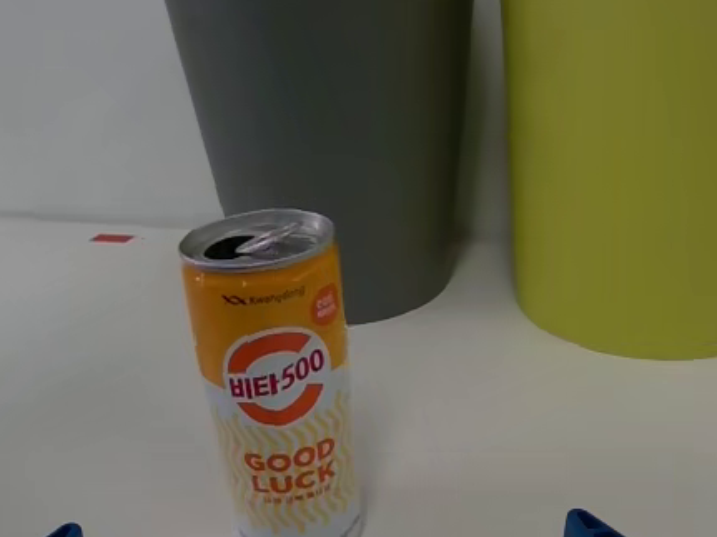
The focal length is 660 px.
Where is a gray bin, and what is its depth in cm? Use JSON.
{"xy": [338, 105], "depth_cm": 36.3}
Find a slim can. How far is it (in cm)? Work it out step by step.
Pixel: (278, 388)
Edges: (209, 402), (346, 382)
Span in pixels = sqrt((346 - 209)^2 + (402 - 382)^2) = 138 px
True span ≈ 4.8 cm
Depth = focal length * true span / span in pixels = 660 * 4.8 / 138 = 23.0 cm
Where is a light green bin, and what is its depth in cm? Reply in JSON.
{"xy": [618, 112], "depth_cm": 30.7}
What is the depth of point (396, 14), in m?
0.341
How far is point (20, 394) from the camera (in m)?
0.400
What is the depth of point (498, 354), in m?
0.388
